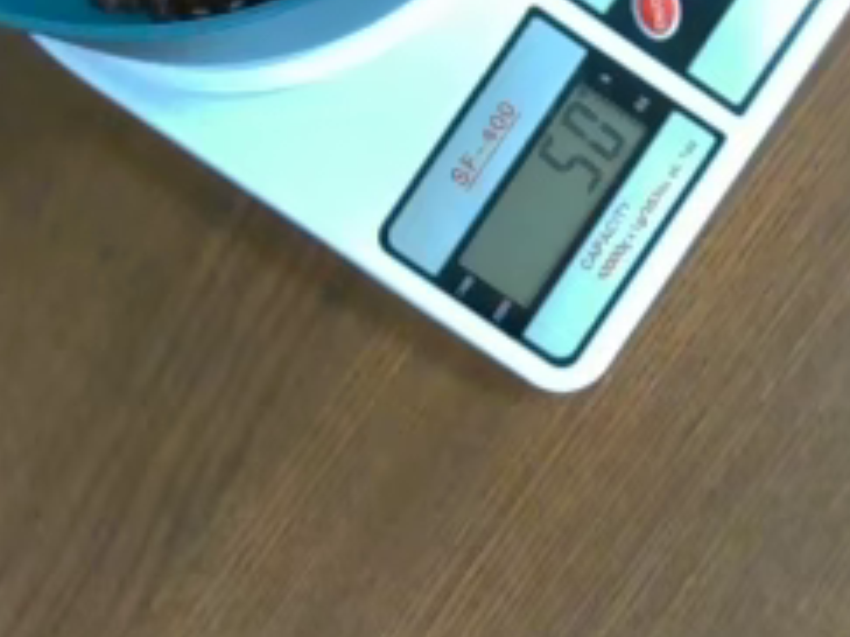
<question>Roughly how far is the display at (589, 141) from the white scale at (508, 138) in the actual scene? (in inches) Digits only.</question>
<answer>0.8</answer>
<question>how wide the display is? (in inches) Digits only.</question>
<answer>0.8</answer>
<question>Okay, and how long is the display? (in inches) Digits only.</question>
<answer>2.0</answer>
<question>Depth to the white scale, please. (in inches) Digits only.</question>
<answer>10.6</answer>
